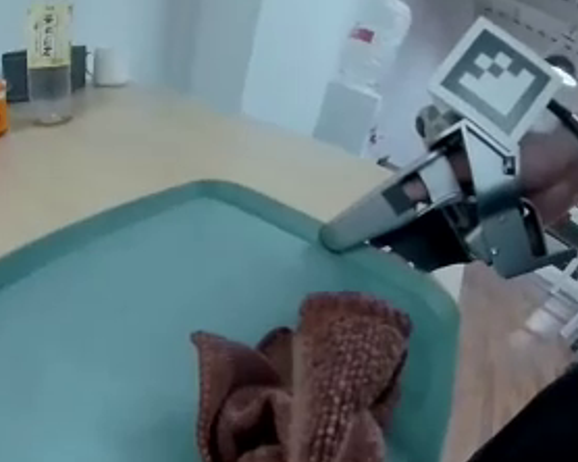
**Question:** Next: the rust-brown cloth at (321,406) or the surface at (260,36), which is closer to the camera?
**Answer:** rust-brown cloth at (321,406)

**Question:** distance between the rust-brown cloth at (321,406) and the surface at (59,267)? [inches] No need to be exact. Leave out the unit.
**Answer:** 7

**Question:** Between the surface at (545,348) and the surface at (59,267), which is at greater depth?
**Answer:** surface at (545,348)

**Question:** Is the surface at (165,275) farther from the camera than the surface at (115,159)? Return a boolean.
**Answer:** False

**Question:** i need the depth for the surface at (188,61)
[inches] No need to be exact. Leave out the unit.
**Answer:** 42

